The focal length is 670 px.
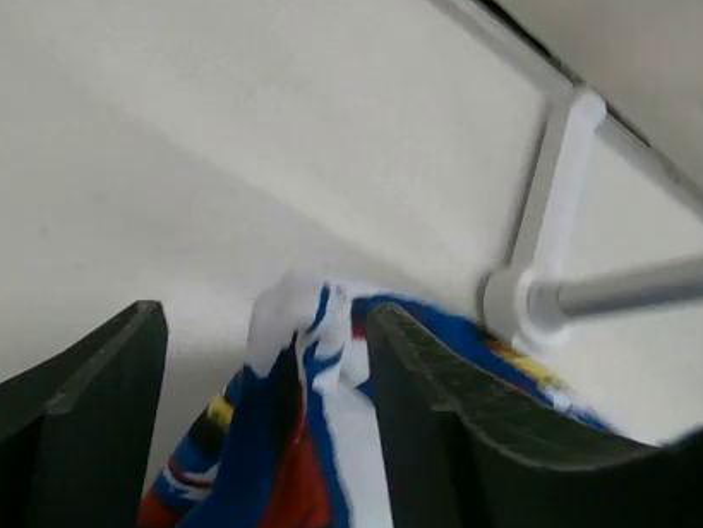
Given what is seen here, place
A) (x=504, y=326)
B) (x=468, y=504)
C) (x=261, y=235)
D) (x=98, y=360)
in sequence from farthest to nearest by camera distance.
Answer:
(x=504, y=326) > (x=261, y=235) > (x=98, y=360) > (x=468, y=504)

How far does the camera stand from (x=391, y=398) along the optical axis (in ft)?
0.41

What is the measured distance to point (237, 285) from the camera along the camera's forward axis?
1.199 feet

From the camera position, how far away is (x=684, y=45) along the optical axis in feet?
1.70

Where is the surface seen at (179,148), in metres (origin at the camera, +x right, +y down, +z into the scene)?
(-0.096, -0.065, 0.365)

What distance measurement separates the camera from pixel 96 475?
0.330 feet

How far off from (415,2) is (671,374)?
337 mm

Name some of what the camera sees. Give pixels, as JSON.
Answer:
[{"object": "trousers", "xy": [285, 491]}]

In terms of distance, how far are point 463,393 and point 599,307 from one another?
0.34 m

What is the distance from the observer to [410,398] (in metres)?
0.11

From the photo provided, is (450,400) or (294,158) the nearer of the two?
(450,400)

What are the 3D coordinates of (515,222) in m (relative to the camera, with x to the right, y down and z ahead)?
(0.114, -0.030, 0.485)

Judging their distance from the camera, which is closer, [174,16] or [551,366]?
[174,16]

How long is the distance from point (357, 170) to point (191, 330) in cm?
15.1

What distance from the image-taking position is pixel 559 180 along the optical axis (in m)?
0.49

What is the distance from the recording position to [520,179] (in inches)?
19.62

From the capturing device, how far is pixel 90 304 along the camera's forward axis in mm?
323

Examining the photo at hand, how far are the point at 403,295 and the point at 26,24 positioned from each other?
0.26 metres
